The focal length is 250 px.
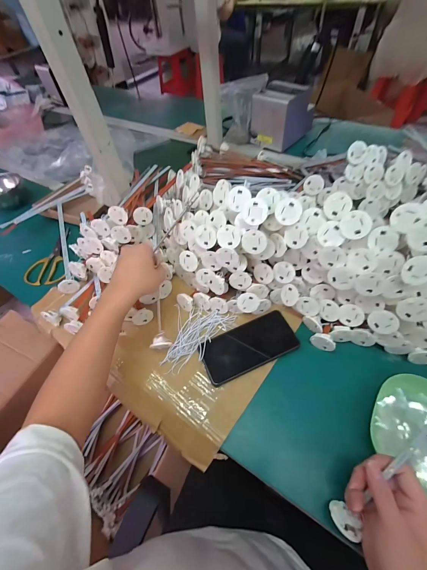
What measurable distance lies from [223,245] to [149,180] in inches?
14.69

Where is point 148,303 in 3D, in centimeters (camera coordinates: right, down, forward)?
(-13.0, 3.6, 50.3)

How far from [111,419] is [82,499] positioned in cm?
88.7

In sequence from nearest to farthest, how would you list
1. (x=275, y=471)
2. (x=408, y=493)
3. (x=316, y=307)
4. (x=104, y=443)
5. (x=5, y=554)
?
(x=5, y=554) < (x=408, y=493) < (x=275, y=471) < (x=316, y=307) < (x=104, y=443)

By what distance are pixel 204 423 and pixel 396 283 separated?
1.115 ft

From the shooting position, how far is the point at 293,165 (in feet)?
2.487

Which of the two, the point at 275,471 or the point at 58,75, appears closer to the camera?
the point at 275,471

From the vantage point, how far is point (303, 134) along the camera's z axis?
2.781 ft

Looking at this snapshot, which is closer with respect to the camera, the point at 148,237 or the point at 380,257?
the point at 380,257

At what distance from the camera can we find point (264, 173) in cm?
75.7

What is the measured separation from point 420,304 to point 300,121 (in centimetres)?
71.1

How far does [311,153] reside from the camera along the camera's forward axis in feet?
2.648

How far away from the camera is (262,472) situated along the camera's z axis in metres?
0.346

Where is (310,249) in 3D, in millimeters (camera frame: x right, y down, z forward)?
(153, -56, 395)

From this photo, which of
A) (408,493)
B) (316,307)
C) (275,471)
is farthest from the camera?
(316,307)

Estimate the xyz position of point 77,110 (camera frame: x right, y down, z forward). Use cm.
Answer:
(-25.4, -32.6, 46.8)

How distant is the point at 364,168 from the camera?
0.496 metres

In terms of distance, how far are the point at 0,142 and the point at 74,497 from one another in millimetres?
1254

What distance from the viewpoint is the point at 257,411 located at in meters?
0.388

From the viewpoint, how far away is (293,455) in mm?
353

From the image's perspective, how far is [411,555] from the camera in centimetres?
23.8

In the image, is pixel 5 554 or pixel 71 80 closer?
pixel 5 554

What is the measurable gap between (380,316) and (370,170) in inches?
11.90
